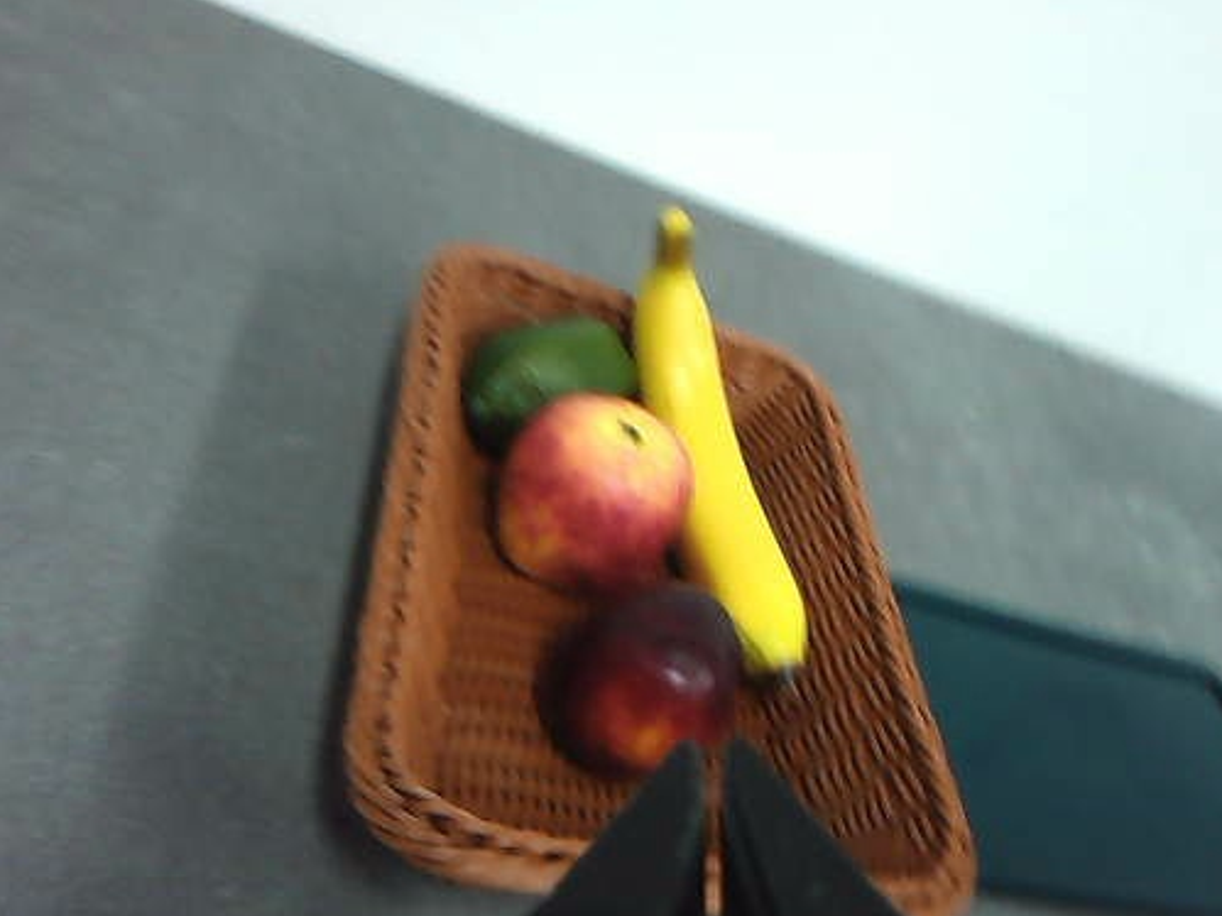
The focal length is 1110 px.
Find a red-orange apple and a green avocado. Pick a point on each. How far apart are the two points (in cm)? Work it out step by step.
Red-orange apple: at (593, 478), depth ≈ 38.4 cm
Green avocado: at (525, 368), depth ≈ 43.3 cm
Gap across the image ≈ 5.5 cm
Depth gap = 43.3 − 38.4 = 4.9 cm
Total distance = √(gap across the image² + depth gap²) = √(5.5² + 4.9²) = 7.4 cm
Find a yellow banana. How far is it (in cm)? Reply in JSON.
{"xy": [730, 552], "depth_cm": 42.5}
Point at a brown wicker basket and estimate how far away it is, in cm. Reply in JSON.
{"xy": [459, 775], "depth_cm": 34.9}
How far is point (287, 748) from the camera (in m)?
0.340
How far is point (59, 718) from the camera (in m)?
0.314
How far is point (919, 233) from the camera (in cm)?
81.8
